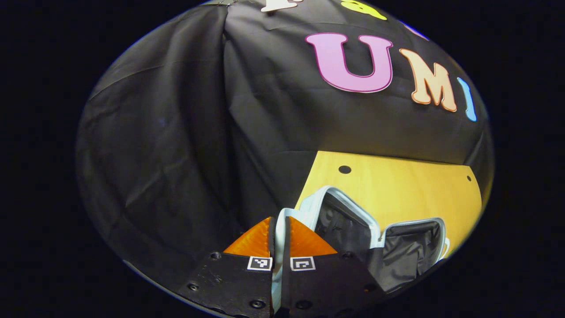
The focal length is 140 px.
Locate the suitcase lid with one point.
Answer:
(342, 214)

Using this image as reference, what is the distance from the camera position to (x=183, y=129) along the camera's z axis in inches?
14.81

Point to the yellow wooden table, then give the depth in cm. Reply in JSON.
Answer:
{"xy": [397, 185], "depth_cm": 40.3}

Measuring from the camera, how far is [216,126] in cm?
51.2

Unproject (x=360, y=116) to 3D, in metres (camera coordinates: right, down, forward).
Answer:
(0.315, -0.208, 0.480)

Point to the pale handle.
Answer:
(280, 221)

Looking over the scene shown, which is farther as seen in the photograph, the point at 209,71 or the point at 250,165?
the point at 250,165

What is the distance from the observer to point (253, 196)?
78.5cm

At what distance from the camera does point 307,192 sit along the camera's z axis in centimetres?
47.6

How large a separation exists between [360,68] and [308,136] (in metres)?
0.421

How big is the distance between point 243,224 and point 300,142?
23.43 inches

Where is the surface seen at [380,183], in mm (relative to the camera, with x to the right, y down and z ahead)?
(368, 92, 436)

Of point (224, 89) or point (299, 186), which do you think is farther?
point (299, 186)

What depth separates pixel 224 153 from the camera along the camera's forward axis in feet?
1.863

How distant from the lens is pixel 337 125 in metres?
0.551

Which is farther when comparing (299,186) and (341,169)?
(299,186)

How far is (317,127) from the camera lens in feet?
1.941

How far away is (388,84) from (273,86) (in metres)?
0.471

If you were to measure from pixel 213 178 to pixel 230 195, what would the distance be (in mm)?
147

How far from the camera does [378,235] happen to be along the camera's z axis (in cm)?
22.9
